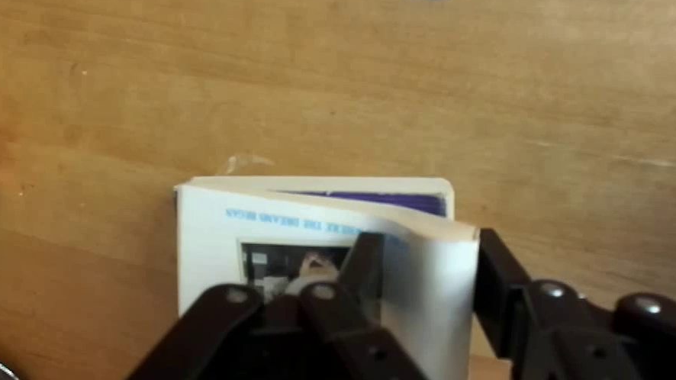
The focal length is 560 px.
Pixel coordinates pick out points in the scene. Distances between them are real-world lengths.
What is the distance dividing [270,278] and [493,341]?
70mm

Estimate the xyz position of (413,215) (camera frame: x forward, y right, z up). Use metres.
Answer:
(0.169, 0.023, -0.008)

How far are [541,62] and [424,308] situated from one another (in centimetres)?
9.1

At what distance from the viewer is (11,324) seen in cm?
29.4

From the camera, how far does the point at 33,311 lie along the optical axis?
0.939 ft

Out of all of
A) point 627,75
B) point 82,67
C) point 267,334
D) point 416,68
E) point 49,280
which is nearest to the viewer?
point 267,334

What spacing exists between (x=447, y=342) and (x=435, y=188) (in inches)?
2.30

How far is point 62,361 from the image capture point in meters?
0.286

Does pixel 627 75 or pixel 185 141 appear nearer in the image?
pixel 627 75

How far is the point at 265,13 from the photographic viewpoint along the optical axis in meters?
0.213

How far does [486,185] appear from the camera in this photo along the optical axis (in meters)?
0.199

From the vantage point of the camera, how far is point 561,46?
183 mm

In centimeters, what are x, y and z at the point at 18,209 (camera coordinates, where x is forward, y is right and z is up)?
(27.5, -16.0, -1.0)

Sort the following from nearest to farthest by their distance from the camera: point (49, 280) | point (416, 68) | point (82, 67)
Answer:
1. point (416, 68)
2. point (82, 67)
3. point (49, 280)

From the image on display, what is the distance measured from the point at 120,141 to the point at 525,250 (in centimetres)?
17.5

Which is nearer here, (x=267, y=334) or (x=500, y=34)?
(x=267, y=334)

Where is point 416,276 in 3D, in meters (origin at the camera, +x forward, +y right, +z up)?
(0.154, 0.022, -0.024)

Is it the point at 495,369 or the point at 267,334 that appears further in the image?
the point at 495,369

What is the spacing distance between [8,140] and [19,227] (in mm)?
44

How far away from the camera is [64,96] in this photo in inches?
9.94

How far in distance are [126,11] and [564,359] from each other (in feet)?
0.696

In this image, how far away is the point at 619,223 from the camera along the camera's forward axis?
0.188 metres

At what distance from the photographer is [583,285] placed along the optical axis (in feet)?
0.642
